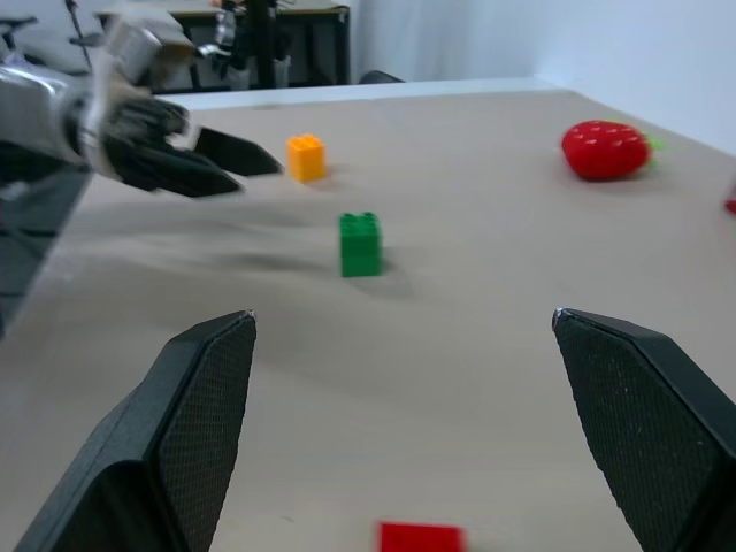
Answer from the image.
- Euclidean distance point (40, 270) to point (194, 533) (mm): 367
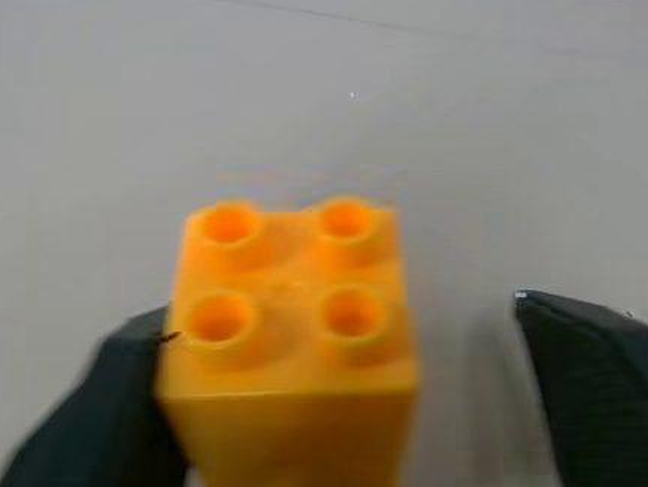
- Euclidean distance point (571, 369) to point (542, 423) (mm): 20
